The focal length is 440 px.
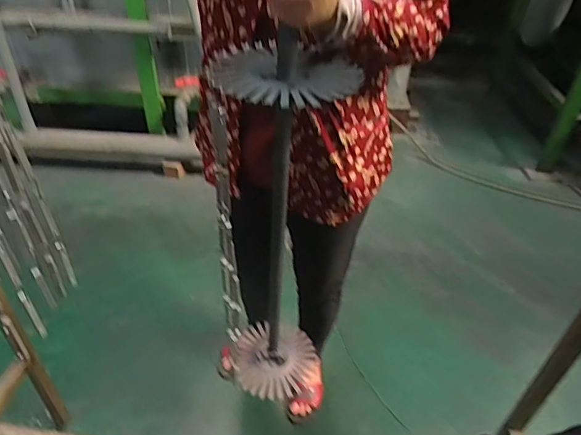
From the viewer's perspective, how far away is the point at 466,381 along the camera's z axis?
1.70 metres

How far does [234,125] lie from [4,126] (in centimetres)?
39.4

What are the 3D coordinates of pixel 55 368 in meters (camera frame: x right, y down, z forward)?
(-0.787, 0.506, 1.488)

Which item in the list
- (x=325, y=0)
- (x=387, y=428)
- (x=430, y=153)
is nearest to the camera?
(x=325, y=0)

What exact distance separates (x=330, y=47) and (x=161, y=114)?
2.00m

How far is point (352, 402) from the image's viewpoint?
140.4 centimetres

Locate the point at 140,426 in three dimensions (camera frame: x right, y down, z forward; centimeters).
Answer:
(-46.4, 65.0, 138.2)

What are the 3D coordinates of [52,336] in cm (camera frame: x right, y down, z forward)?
(-82.9, 41.5, 154.8)

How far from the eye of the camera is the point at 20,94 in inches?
87.72

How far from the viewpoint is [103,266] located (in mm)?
1801

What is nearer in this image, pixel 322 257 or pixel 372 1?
pixel 372 1

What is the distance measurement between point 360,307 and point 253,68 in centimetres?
142.0

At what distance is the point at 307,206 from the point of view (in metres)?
0.87

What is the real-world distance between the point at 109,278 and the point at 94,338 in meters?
0.26

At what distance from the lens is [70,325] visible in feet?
5.25

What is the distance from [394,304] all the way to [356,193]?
1.10 meters

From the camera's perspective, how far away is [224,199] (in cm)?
66.4

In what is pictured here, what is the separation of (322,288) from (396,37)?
713mm

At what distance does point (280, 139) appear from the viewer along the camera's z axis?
686 mm

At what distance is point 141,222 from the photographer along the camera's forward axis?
2010 mm

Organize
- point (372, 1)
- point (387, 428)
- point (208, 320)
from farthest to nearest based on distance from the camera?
point (208, 320)
point (387, 428)
point (372, 1)

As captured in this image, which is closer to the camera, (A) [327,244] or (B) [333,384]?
(A) [327,244]
